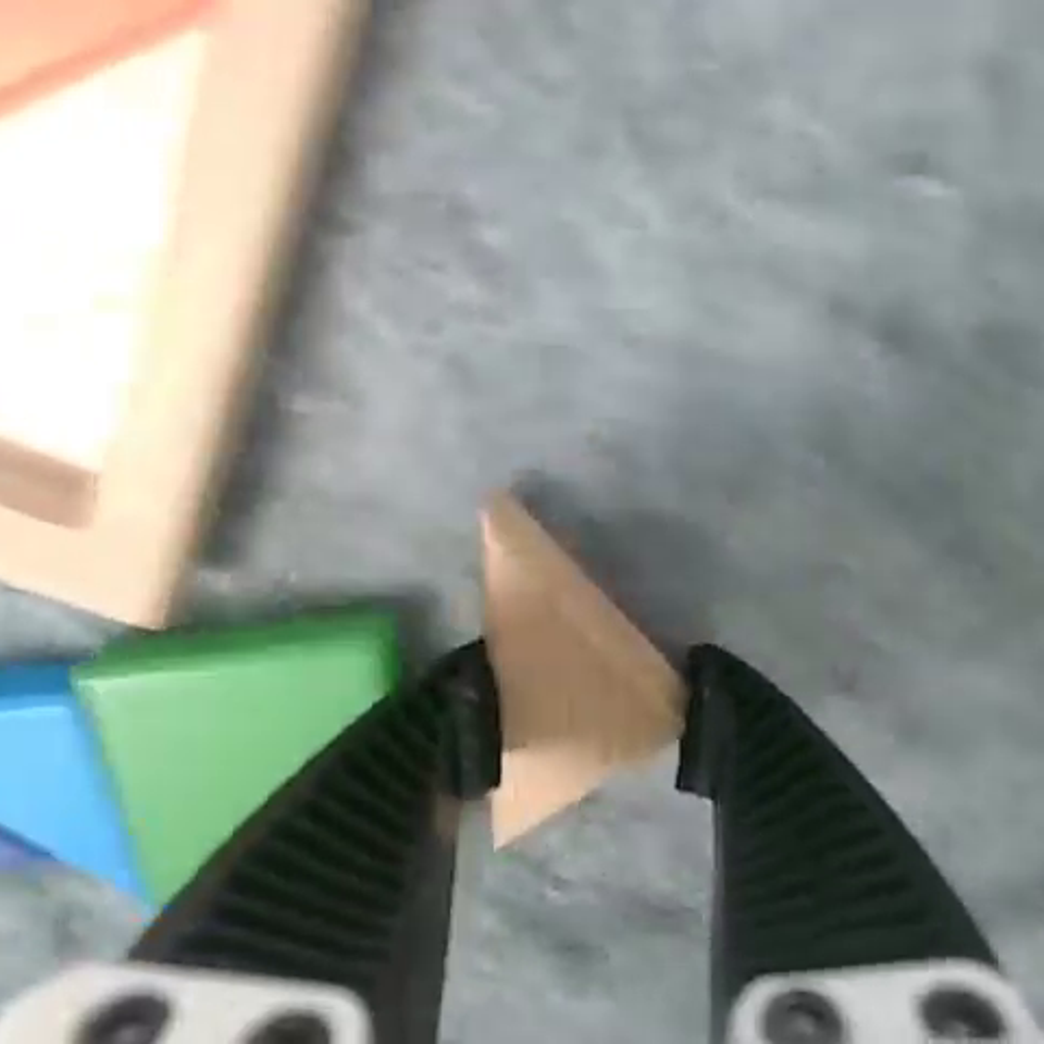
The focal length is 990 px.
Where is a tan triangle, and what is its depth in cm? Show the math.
Location: (540, 590)
Opposite edges: (494, 668), (667, 659)
Size in the image = sqrt((667 - 494)^2 + (668 - 659)^2) = 173 px
Real size: about 2.1 cm
Depth = focal length * real size / size in the image = 990 * 2.1 / 173 = 12.0 cm
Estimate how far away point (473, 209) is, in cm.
10.0
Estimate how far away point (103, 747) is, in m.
0.116
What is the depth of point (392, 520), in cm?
11.5
